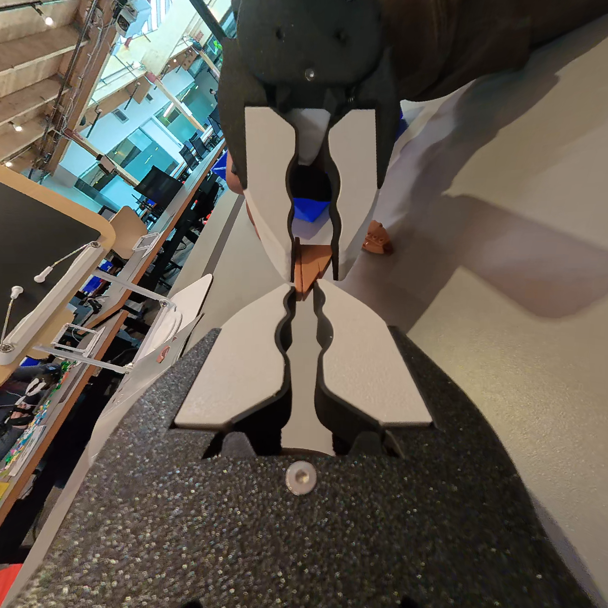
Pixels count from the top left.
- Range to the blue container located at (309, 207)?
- About 322 mm
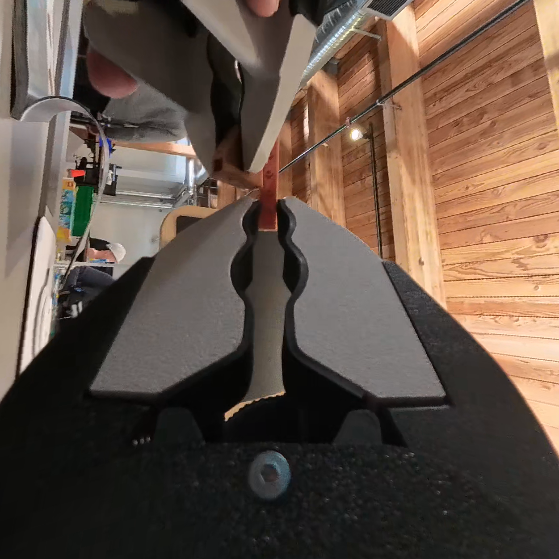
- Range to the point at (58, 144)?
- About 448 mm
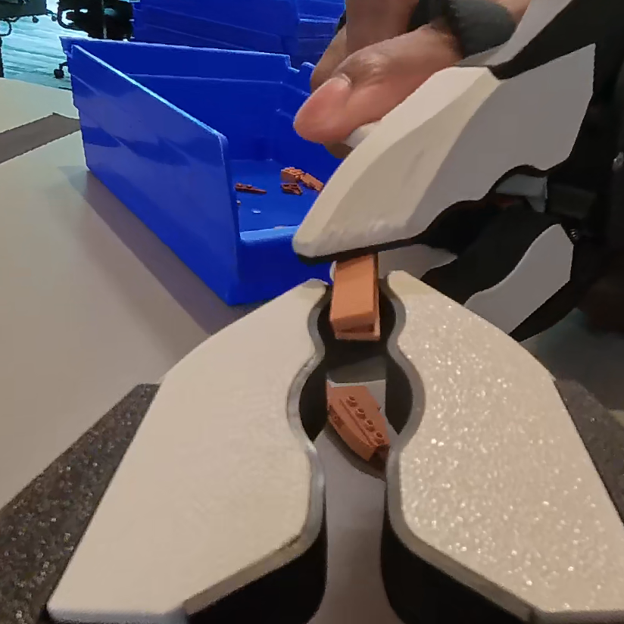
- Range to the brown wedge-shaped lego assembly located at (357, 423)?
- About 269 mm
